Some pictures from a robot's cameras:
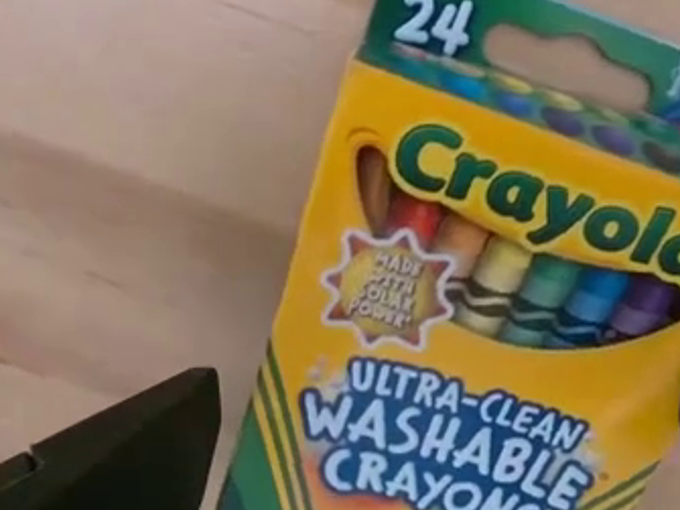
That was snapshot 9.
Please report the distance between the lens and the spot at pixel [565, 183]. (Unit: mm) 90 millimeters
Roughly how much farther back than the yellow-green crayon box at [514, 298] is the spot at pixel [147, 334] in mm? 37 millimeters
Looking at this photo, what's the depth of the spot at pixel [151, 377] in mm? 137 millimeters
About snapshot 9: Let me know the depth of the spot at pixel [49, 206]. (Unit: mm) 126 millimeters
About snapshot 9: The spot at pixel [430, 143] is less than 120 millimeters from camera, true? yes
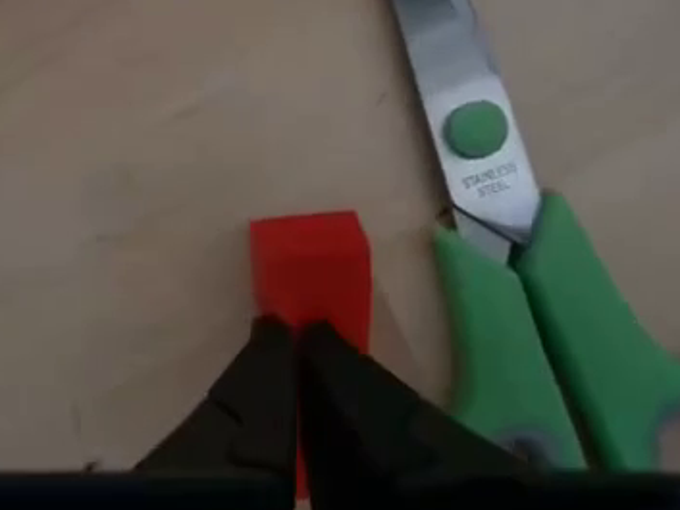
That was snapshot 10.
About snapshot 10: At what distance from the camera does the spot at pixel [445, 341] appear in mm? 118 millimeters
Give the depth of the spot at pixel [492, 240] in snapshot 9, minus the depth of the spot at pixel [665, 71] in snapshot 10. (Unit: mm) -27 millimeters
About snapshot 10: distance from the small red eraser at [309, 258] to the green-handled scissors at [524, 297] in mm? 41 millimeters
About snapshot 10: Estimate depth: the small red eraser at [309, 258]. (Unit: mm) 100 millimeters
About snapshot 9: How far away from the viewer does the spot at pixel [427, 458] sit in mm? 107 millimeters
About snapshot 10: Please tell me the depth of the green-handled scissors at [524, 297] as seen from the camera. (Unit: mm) 117 millimeters
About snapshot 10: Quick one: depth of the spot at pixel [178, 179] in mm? 101 millimeters
